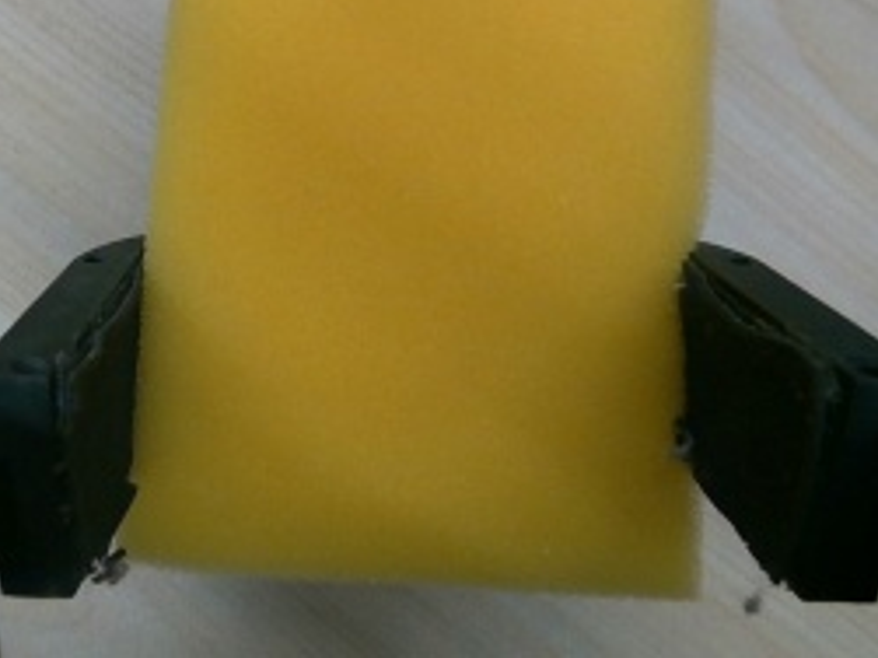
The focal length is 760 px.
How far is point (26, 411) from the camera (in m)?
0.066
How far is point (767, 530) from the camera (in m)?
0.073
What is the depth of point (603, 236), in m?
0.091
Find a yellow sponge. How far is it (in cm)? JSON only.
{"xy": [428, 169], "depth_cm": 9.2}
